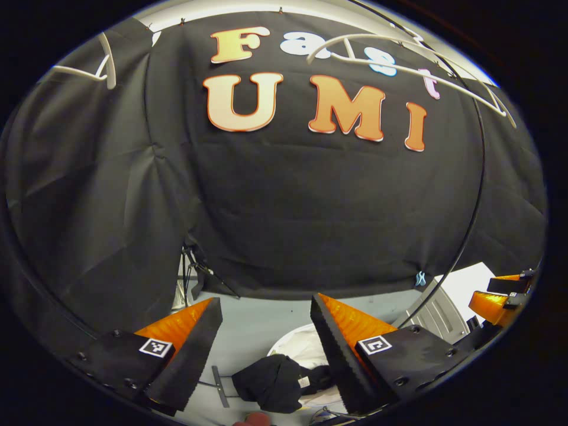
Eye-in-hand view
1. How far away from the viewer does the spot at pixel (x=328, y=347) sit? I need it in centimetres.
8.4 cm
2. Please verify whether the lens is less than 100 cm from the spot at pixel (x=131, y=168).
Yes
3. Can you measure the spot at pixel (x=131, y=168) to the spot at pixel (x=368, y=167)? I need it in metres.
1.005 m
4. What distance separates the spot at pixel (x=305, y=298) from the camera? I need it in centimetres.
101.6 cm
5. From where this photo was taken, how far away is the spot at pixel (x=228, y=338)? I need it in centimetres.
73.5 cm
